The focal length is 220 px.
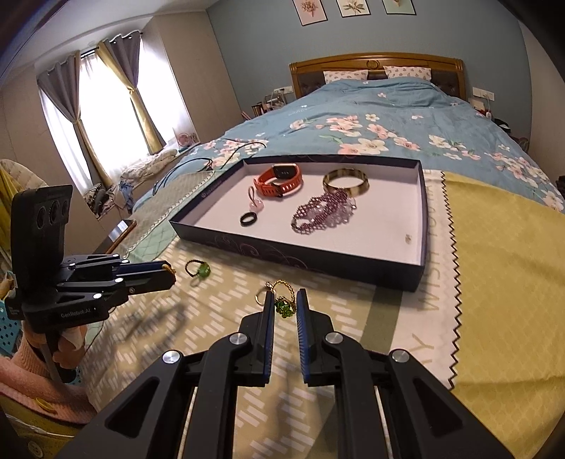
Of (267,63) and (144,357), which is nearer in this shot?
(144,357)

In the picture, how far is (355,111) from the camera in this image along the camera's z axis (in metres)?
0.775

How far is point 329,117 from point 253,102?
2.227 metres

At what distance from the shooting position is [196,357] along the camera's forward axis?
0.239 ft

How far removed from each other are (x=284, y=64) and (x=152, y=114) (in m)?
1.632

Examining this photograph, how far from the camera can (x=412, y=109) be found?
0.891m

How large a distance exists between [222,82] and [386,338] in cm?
311.6

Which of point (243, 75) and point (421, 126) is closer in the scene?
point (421, 126)

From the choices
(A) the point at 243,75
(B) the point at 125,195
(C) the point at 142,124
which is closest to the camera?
(B) the point at 125,195

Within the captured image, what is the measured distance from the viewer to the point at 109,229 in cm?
155.5

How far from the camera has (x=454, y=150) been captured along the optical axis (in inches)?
18.99

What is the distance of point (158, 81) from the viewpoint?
5.624ft

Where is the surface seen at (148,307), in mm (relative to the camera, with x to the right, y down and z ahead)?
(-152, 71, 203)

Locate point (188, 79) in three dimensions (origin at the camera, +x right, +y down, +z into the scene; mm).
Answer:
(-1105, -1900, 1784)

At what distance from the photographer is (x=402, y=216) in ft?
0.685

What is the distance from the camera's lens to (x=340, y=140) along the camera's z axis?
53.5 cm

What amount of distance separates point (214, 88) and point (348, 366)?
3.009 meters

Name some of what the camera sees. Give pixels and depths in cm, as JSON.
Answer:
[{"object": "green stone", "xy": [284, 308], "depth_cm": 12.9}]
